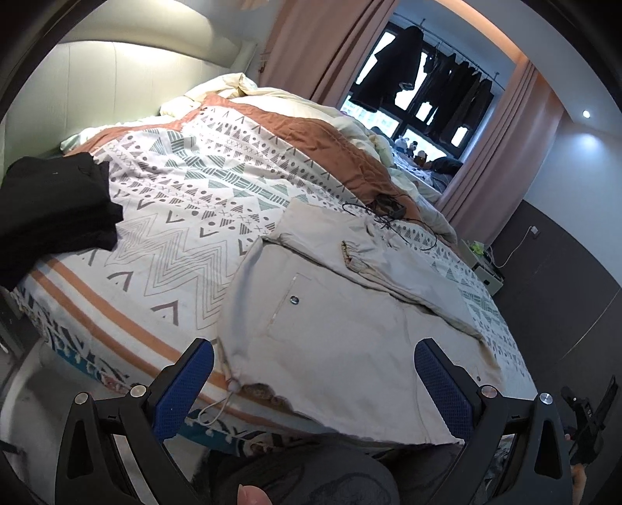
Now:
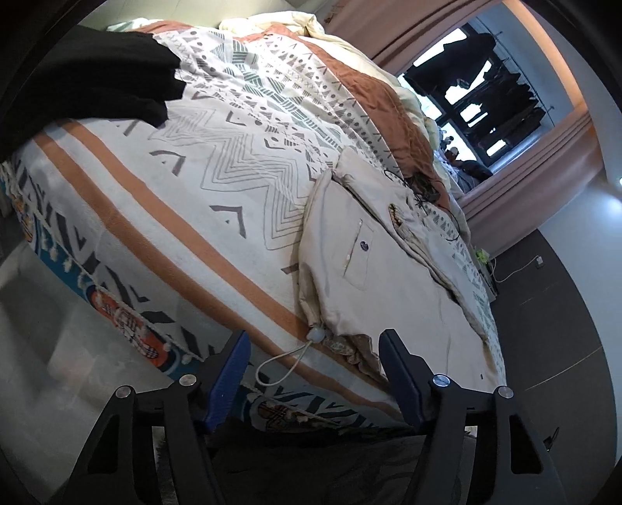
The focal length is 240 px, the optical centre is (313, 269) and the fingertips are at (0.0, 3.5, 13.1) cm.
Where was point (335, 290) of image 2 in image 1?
[253, 350]
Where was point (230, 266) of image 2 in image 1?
[169, 348]
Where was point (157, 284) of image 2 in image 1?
[129, 366]
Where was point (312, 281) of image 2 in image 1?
[223, 350]
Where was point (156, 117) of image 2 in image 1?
[107, 243]
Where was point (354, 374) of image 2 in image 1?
[281, 413]
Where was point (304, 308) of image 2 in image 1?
[223, 368]
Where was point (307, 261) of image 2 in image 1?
[220, 335]
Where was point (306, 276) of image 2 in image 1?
[220, 346]
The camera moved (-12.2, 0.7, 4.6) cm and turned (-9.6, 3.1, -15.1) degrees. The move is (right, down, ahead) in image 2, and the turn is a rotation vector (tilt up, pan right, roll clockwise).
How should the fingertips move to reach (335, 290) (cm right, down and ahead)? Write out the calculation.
In image 1: (253, 350)
Lens distortion: small
Without the rotation = (253, 350) rotated by (9.6, -3.1, 15.1) degrees = (228, 289)
Shift in x = 228 - 335 = -107 px
Pixels from centre = 228 - 313 = -85 px
Depth = (focal length · move right - pixels from centre · move ahead) / shift = (240 · (-12.2) - (-85) · 4.6) / (-107) = (-2928 - (-391)) / (-107) = -2537 / (-107) = 23.7 cm
Right of the camera = (x - centre x) · depth / focal length = (335 - 313) · 23.7 / 240 = 2.2 cm
Down from the camera = (y - centre y) · depth / focal length = (290 - 269) · 23.7 / 240 = 2.1 cm
From the fingertips = (right, down, depth) - fingertips = (2.2, 2.1, 23.7) - (0.0, 3.5, 13.1) = (2.2, -1.4, 10.6) cm
Between the fingers? no
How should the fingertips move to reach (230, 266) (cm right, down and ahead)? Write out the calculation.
In image 1: (169, 348)
Lens distortion: too large to triangulate
Depth by eye ≈ 17.6 cm
Right of the camera ≈ -6.3 cm
Down from the camera ≈ -0.2 cm
From the fingertips = (right, down, depth) - fingertips = (-6.3, -0.2, 17.6) - (0.0, 3.5, 13.1) = (-6.3, -3.7, 4.5) cm
Between the fingers? no
